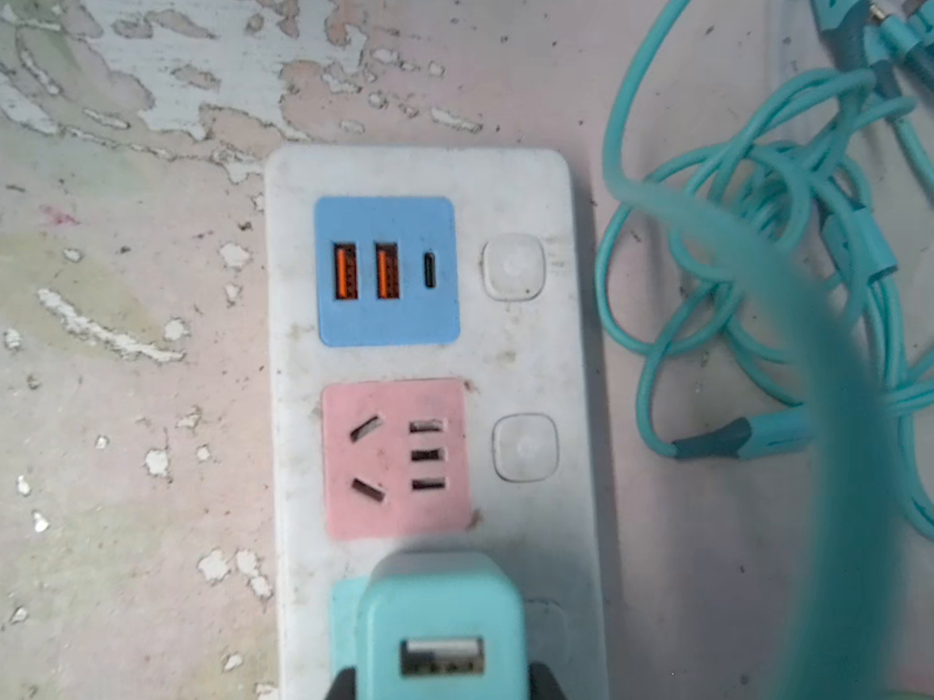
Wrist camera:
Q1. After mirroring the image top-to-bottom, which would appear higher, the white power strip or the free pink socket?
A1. The free pink socket.

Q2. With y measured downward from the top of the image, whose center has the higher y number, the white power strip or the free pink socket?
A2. The free pink socket.

